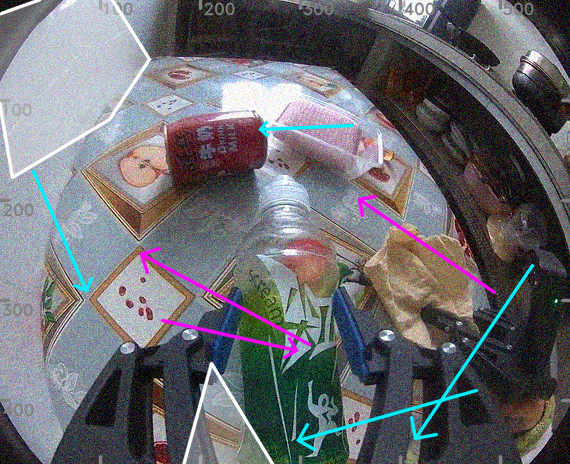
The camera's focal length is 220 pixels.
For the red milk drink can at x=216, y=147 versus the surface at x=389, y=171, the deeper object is the surface at x=389, y=171.
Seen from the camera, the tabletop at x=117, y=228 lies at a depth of 15.6cm.
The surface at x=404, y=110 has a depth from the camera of 77.4cm.
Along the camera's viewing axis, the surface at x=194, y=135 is 15.7cm out.
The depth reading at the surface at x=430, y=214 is 27.7cm.
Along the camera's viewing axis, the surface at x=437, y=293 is 17.8cm out.
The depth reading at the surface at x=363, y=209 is 24.5cm.
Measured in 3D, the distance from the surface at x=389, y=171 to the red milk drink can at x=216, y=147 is 25.5cm.
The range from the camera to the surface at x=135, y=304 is 13.7cm.
